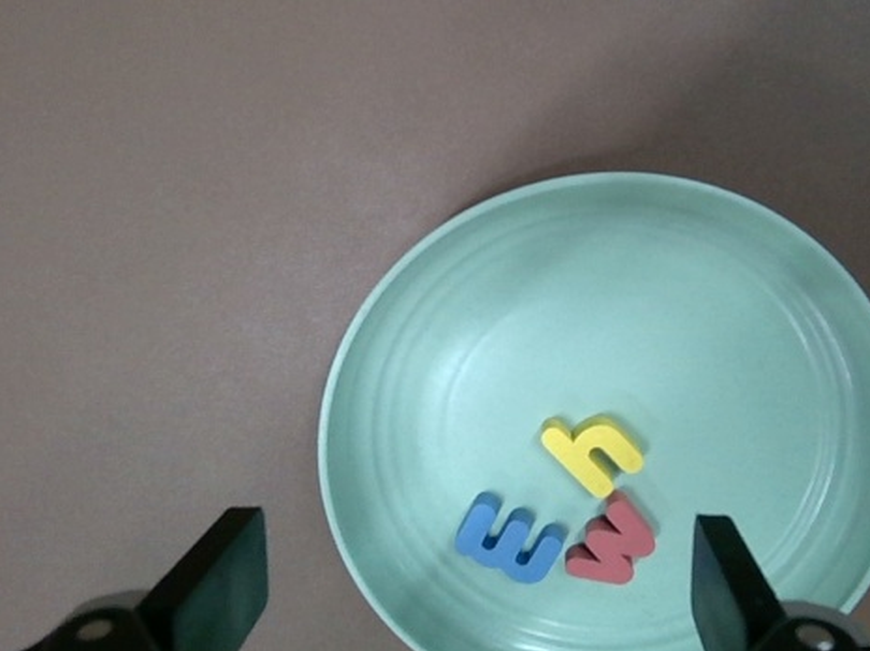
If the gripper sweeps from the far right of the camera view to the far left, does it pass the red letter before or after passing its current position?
Before
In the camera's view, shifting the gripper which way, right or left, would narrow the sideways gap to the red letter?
Right
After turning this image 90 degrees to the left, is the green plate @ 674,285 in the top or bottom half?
Top
